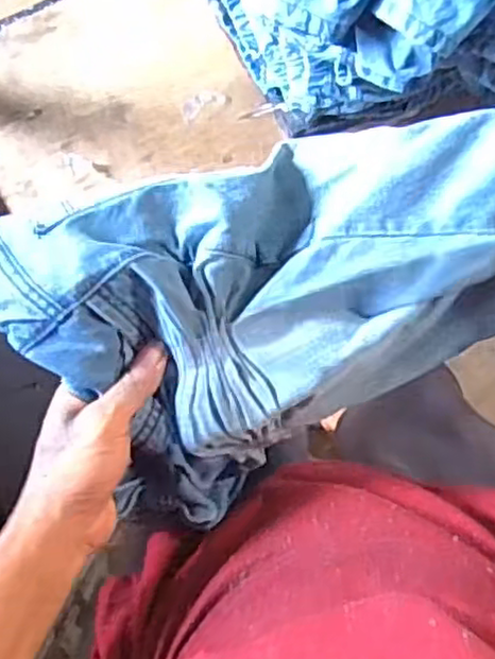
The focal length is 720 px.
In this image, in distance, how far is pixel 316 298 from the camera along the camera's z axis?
45.9 centimetres

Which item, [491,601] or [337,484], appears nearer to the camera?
[491,601]

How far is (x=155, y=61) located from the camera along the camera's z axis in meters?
1.369

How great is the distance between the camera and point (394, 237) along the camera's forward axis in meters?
0.467

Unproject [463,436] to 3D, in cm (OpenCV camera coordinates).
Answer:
(20.8, 10.2, 69.0)

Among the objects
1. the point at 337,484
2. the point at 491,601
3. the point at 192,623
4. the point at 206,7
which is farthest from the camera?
the point at 206,7

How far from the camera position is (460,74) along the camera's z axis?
132.5 cm

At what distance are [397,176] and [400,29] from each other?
1.430ft

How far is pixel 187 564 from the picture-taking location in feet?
1.643

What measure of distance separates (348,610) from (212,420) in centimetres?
14.3

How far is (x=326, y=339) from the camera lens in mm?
457

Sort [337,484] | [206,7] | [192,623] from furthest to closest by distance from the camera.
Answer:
1. [206,7]
2. [337,484]
3. [192,623]

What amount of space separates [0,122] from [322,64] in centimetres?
60.7

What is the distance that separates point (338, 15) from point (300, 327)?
20.00 inches

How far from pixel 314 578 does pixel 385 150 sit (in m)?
0.281

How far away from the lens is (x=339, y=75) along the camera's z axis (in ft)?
3.905

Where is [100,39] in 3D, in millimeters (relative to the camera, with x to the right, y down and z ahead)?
(-276, -548, 1355)

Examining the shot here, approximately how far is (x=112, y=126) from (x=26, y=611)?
1.107 meters

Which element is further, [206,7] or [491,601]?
[206,7]

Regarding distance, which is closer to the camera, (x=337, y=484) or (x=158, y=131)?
(x=337, y=484)

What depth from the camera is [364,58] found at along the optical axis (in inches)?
34.62

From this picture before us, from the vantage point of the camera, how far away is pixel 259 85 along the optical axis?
1.351 m

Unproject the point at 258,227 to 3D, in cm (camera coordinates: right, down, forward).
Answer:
(0.8, -6.9, 48.1)
